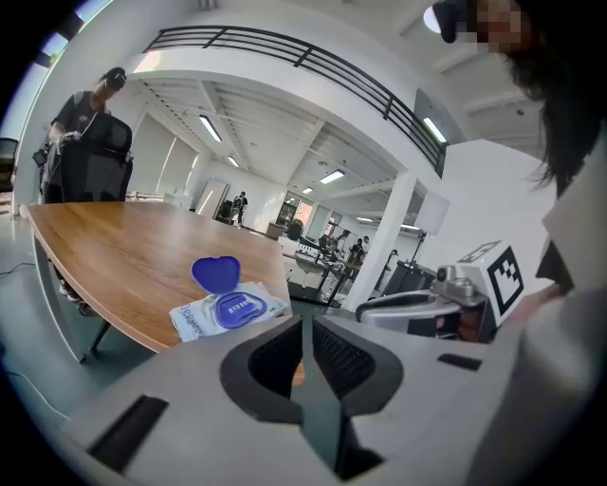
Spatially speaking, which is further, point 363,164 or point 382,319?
point 363,164

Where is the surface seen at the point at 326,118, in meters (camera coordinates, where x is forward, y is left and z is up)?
(1.458, -0.274, 1.590)

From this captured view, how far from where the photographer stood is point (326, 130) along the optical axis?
6.754 feet

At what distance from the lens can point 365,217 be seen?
14.179 ft

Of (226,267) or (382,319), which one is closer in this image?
(382,319)

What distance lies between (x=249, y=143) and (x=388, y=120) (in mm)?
3374

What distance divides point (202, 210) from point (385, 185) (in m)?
5.847

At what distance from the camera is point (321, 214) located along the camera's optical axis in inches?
169.25

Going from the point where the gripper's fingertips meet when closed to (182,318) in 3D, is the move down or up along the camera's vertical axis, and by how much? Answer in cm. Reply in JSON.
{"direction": "down", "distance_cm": 6.4}

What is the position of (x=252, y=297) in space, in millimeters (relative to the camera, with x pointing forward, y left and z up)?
(282, 110, -114)

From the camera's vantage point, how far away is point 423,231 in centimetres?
125.0

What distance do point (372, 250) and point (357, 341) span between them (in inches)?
90.36

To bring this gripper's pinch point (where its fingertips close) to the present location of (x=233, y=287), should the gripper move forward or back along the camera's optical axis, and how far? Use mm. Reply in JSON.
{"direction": "forward", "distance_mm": 168}

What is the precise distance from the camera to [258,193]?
14.730 ft

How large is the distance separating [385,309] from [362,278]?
2183 mm

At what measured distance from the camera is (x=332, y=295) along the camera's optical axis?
2037mm

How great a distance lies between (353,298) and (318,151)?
3.041 m

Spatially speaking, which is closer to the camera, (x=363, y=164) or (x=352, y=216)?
(x=363, y=164)

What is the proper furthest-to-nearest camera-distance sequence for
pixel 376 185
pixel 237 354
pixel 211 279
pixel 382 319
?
pixel 376 185 → pixel 211 279 → pixel 382 319 → pixel 237 354

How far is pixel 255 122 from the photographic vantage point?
233.5 centimetres

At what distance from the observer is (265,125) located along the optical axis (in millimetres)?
2377

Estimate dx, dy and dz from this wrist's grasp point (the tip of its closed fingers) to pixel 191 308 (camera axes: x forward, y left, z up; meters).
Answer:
(0.080, 0.198, -0.054)

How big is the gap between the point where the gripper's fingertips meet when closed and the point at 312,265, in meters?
1.832

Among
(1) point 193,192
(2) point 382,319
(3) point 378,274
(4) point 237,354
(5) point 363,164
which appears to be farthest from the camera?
(1) point 193,192

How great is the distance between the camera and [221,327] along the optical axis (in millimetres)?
187

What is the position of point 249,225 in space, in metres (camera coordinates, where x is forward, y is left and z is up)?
(4.693, 1.881, 0.631)

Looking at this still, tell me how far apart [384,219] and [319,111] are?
5.820 feet
